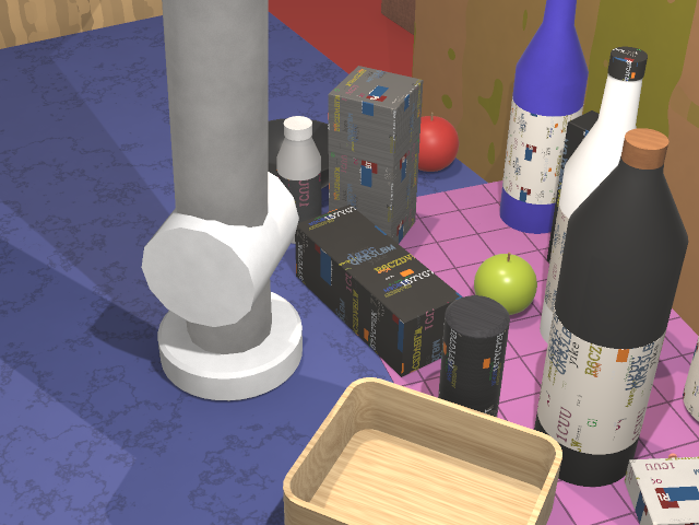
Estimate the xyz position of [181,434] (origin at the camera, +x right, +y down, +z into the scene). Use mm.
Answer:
(-149, 153, 907)

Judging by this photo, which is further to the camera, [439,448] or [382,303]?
[382,303]

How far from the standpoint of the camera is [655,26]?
4.593ft

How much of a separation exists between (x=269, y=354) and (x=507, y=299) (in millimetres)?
244

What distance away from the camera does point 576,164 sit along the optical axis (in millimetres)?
895

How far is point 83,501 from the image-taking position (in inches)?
33.32

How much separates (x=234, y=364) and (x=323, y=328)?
0.13 metres

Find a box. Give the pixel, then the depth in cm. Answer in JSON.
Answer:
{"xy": [374, 287], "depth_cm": 96.6}

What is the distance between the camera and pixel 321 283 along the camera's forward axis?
3.420ft

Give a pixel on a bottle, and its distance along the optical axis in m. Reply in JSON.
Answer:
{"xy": [300, 167], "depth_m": 1.079}

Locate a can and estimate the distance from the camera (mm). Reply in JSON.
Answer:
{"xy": [474, 353], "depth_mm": 825}

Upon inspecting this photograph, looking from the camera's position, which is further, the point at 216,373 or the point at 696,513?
the point at 216,373

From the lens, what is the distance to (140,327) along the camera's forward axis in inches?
40.30

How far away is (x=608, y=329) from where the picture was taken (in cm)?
75.8

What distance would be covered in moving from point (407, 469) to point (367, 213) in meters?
0.33

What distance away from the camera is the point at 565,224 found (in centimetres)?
92.3

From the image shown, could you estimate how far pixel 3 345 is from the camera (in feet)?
3.29

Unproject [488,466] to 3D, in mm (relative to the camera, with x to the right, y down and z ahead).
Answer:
(119, 174, 869)

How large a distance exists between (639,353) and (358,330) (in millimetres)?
315

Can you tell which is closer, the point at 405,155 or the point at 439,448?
the point at 439,448
